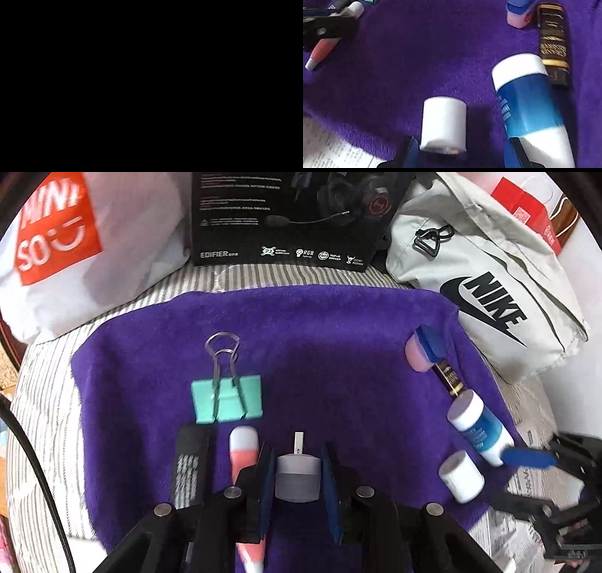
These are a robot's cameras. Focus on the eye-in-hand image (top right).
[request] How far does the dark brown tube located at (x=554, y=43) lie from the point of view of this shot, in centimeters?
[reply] Roughly 16.5 centimeters.
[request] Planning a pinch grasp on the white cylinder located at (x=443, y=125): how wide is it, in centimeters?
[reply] Roughly 2.7 centimeters.
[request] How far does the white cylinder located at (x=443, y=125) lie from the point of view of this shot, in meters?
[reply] Roughly 0.135 meters.
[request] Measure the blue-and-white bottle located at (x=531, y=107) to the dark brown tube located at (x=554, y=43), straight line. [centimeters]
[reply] Roughly 6.9 centimeters.
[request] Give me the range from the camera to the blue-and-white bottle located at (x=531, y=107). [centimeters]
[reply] Roughly 12.4 centimeters.
